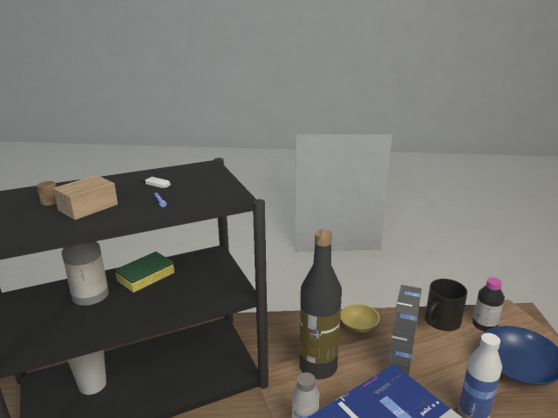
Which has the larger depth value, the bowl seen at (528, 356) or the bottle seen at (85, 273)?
The bowl, I'd say.
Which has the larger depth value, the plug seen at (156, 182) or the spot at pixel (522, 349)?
The spot at pixel (522, 349), I'd say.
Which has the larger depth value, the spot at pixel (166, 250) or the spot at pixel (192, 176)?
The spot at pixel (166, 250), I'd say.
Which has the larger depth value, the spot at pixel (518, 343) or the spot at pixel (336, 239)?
The spot at pixel (336, 239), I'd say.
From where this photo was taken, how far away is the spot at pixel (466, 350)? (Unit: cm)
It's 101.3 centimetres away.
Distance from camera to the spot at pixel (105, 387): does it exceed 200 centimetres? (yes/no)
No
